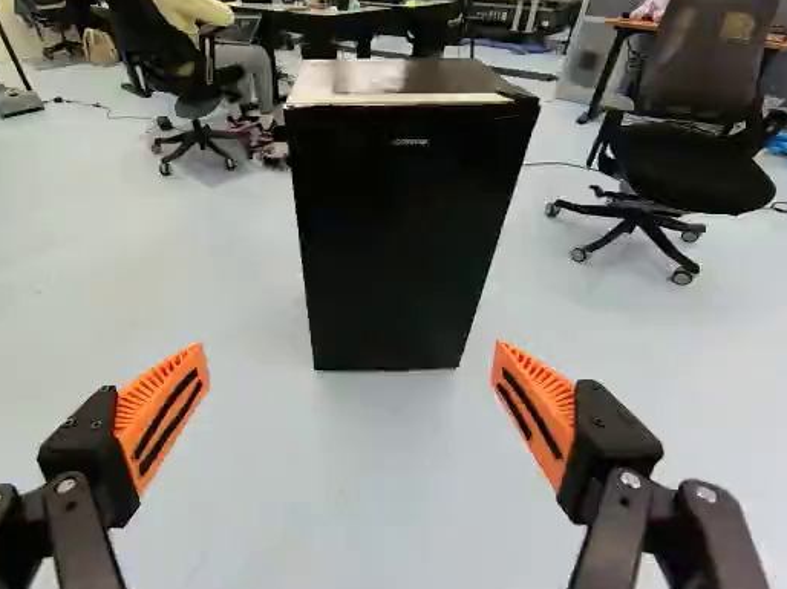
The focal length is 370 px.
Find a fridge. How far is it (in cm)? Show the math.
Position in the image: (404, 234)
Edges: (296, 211), (507, 211)
Span in the image = 507 - 296 = 211 px
True span ≈ 45.9 cm
Distance = focal length · true span / span in the image = 370 · 45.9 / 211 = 80.5 cm
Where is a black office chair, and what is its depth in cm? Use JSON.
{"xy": [695, 120], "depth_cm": 140.5}
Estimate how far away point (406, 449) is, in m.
0.975
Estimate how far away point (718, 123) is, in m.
1.384
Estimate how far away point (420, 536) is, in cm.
82.5
